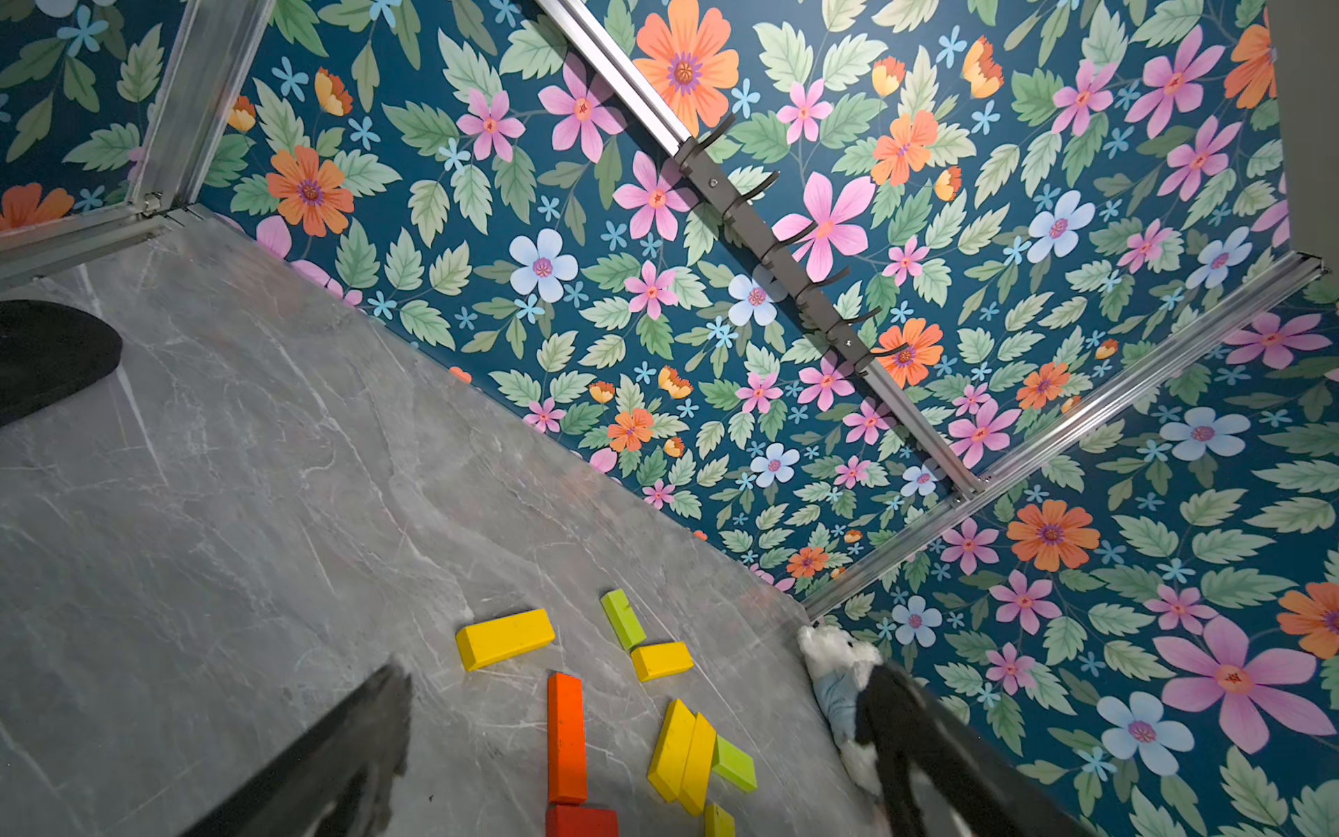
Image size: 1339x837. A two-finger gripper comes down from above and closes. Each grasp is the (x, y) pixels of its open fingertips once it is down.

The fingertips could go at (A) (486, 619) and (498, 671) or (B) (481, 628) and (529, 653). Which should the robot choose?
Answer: A

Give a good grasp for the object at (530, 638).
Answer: [[496, 613], [515, 670]]

